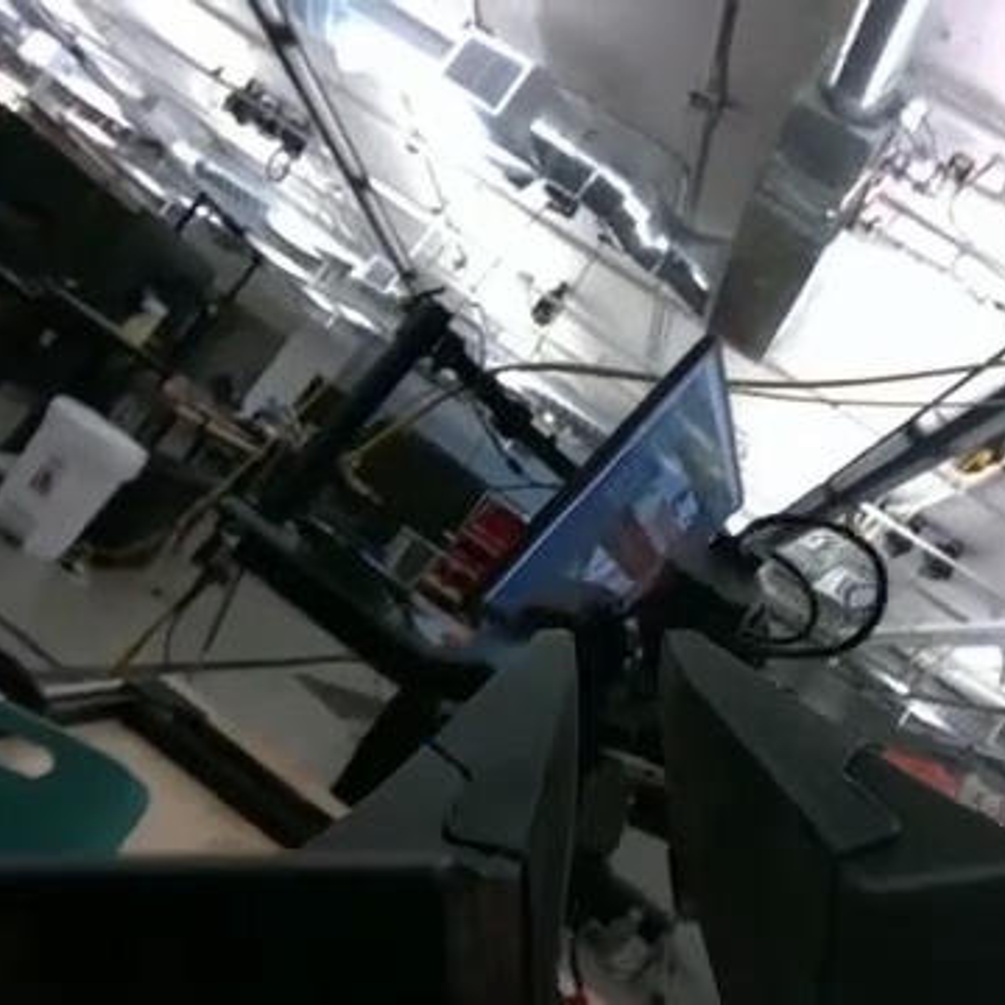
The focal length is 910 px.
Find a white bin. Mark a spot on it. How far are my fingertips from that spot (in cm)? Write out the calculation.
Where the fingertips would meet: pixel (622, 669), depth ≈ 11.0 cm
White bin: pixel (79, 459), depth ≈ 383.7 cm
Ahead = object depth - fingertip depth = 383.7 - 11.0 = 372.7 cm
Right of the fingertips ≈ -196.6 cm
Down from the fingertips ≈ -24.1 cm
Straight-line distance = √(ahead² + right² + down²) = √(372.7² + (-196.6)² + (-24.1)²) = 422.1 cm
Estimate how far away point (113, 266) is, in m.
4.288
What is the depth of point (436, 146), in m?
4.712
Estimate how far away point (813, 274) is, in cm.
360.2
